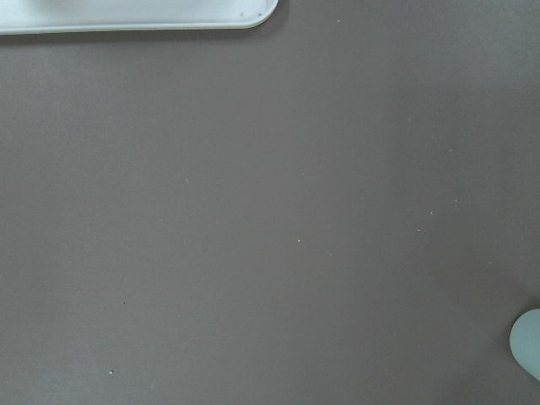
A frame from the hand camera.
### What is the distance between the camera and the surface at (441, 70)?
~14.3in.

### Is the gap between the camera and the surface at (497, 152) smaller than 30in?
Yes.

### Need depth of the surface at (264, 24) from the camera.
~14.3in.

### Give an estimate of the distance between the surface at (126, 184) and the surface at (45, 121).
~3.7in.

